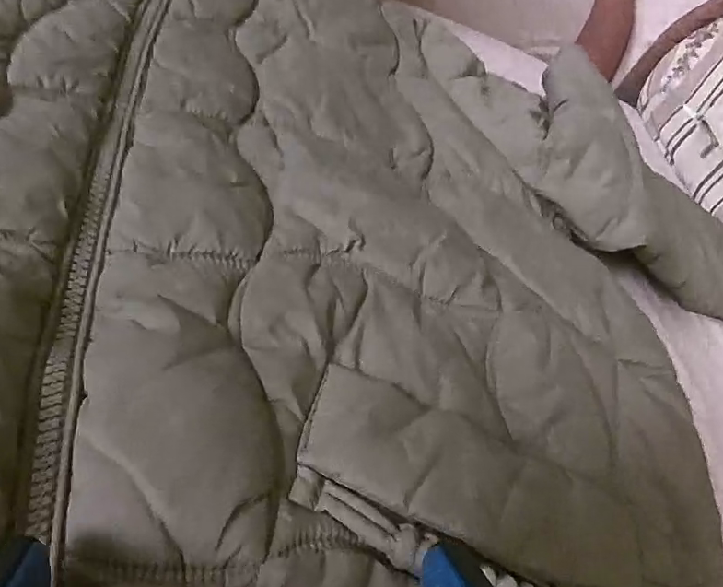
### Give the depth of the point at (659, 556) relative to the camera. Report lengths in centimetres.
The depth is 18.3cm.

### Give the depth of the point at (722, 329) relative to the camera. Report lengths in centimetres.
The depth is 47.0cm.

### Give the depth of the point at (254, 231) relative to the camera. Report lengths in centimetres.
The depth is 19.4cm.

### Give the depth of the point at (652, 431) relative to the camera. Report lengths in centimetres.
The depth is 19.5cm.

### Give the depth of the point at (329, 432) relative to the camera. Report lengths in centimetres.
The depth is 14.8cm.

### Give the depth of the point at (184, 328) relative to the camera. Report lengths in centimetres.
The depth is 15.3cm.

